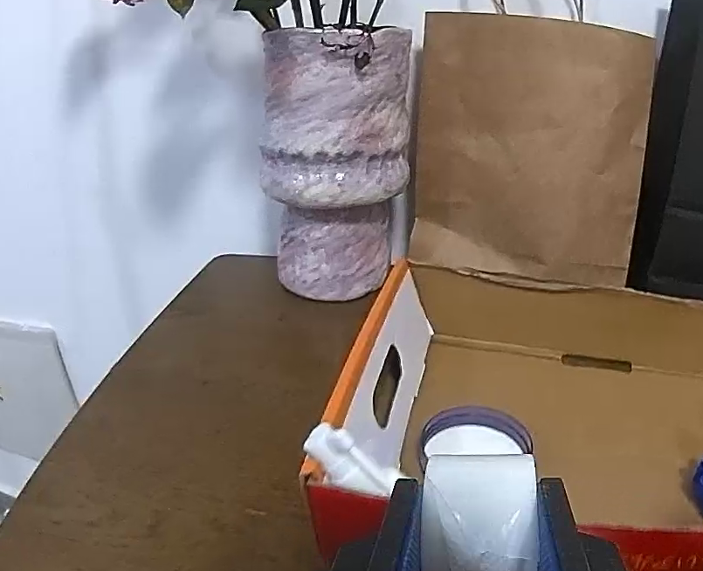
The distance between the lens and the purple-rimmed lid at (477, 431) is 29.5 cm.
Between point (243, 57) and the brown table at (149, 464), the one closer to the camera is the brown table at (149, 464).
The distance of point (33, 279) from the white bottle at (350, 460) is about 71.0 cm.
Of the two, the white bottle at (350, 460) and the brown bag at (534, 150), the one nearest the camera is the white bottle.
